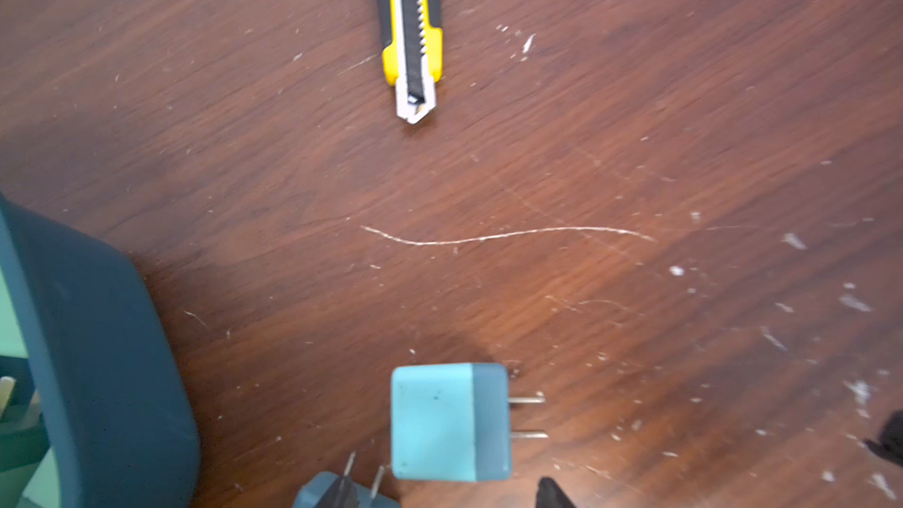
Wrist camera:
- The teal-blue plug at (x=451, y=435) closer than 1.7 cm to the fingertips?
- No.
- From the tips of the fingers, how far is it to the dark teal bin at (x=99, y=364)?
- Distance is 0.120 m.
